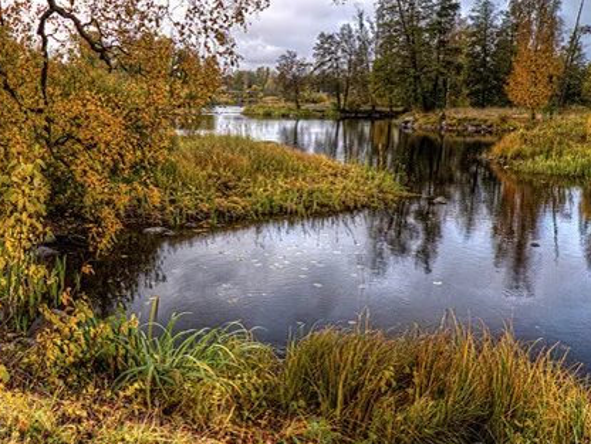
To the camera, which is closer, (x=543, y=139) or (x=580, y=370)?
(x=580, y=370)

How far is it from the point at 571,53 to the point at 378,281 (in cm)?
3550

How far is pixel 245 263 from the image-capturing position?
34.5ft

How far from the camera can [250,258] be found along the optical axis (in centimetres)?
1079

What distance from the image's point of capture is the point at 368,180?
57.0 ft

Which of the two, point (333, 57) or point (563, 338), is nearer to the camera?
point (563, 338)

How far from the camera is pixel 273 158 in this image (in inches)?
677

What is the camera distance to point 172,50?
648 cm

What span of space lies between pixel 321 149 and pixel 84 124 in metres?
21.9

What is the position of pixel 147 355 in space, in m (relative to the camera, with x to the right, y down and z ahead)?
(-1.40, 1.24, 5.20)

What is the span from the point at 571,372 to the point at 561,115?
35.2 meters

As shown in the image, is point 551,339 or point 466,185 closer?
point 551,339

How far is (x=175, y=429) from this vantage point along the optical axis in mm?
4379

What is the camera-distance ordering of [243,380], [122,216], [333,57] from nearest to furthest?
[243,380], [122,216], [333,57]

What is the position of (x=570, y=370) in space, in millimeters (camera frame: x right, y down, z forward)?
(3182, 1701, 6279)

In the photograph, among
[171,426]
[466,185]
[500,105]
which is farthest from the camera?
[500,105]

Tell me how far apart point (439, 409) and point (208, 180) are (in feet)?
35.9

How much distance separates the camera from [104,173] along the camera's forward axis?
7.22 meters

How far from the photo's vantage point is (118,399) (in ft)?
15.3

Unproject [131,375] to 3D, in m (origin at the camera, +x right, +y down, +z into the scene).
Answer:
(-1.54, 1.43, 5.21)

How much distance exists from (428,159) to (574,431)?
73.5 ft

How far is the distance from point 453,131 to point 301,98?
3559 cm

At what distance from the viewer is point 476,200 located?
1702cm
